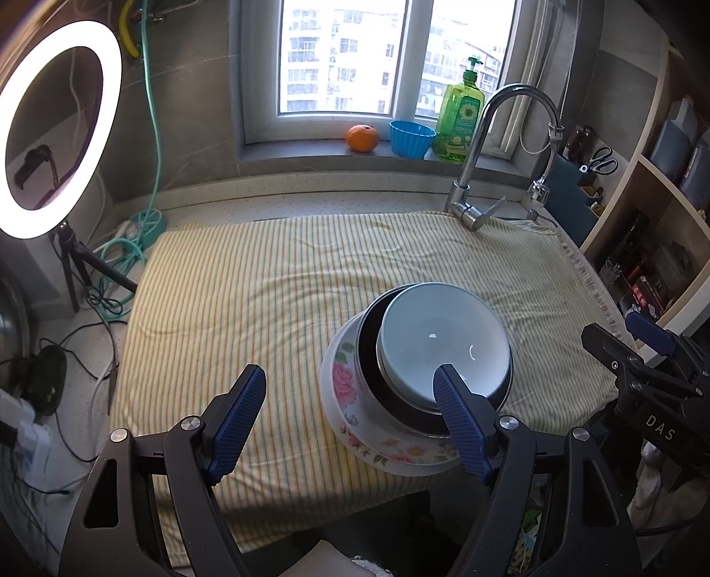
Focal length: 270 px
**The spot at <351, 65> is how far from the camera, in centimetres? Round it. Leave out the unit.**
48

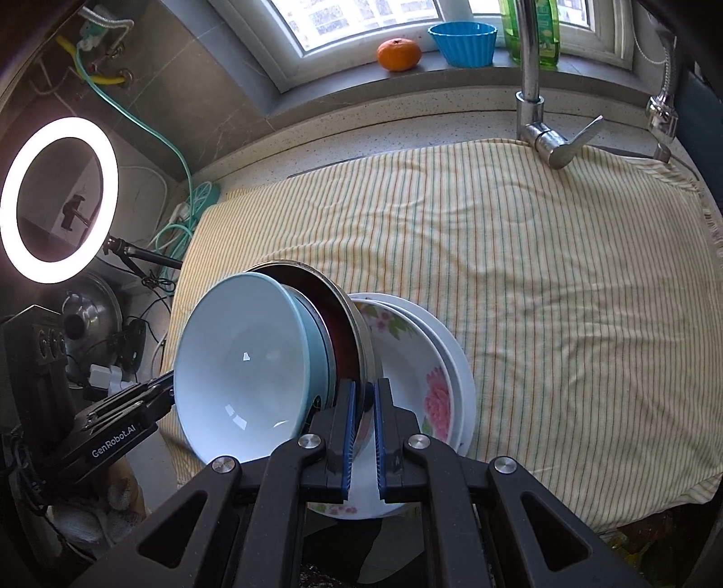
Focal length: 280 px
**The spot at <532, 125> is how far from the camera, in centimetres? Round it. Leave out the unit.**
24

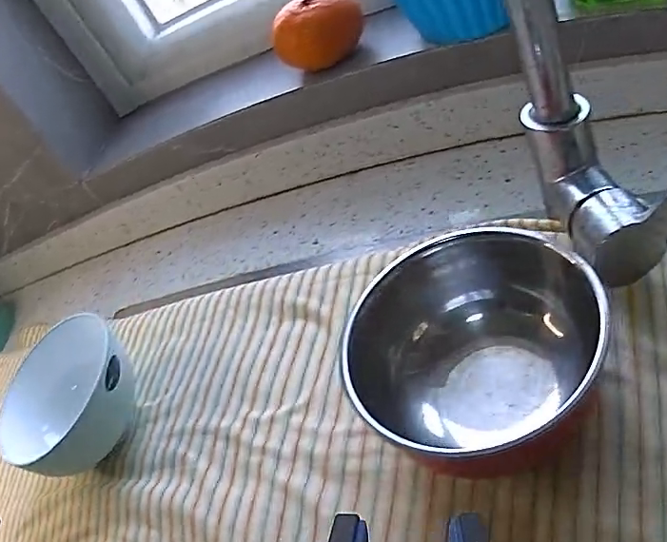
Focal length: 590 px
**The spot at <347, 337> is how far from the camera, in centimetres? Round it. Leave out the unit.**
25

